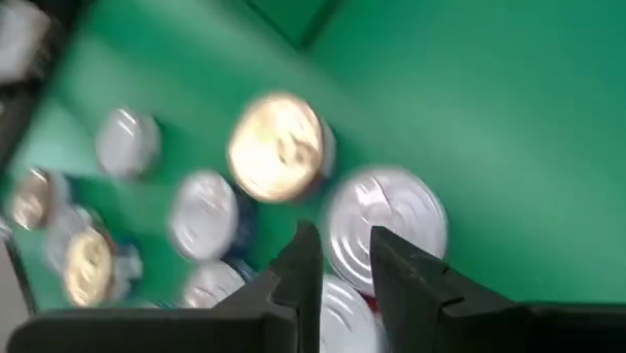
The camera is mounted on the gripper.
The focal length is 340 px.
How far is the spot at (474,43) away from the spot at (142,78) in centimetres? Answer in a sentence. The actual distance between the spot at (474,43) and the spot at (142,78) is close to 36.3 centimetres.
Next: the spot at (454,109) or the spot at (602,287), which is closer to the camera? Answer in a sentence. Looking at the spot at (454,109) and the spot at (602,287), what sits nearer the lens is the spot at (602,287).
How far is the spot at (272,294) from where the picture was taken in centimetres? Answer in a sentence. From the viewpoint of this photo, the spot at (272,294) is 6.2 centimetres away.
